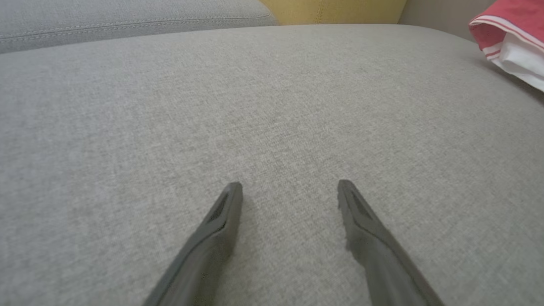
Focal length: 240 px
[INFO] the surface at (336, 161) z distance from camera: 0.126 metres.
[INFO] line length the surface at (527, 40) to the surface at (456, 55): 0.075 metres.
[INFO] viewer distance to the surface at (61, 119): 0.131 metres.
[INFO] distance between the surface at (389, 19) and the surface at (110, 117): 0.683 metres.
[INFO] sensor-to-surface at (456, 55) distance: 0.298 metres.
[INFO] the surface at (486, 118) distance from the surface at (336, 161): 0.153 metres.
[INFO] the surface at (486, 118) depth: 0.181 metres.
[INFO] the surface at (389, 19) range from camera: 0.602 metres.
